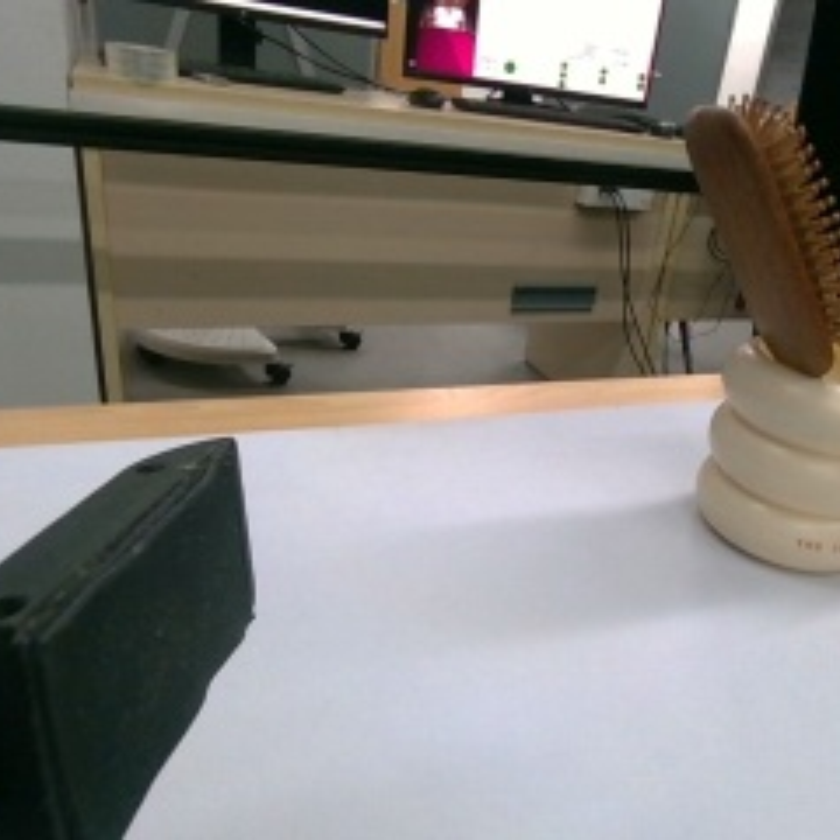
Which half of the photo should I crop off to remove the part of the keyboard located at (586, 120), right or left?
Right.
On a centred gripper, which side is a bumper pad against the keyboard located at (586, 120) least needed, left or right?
Left.
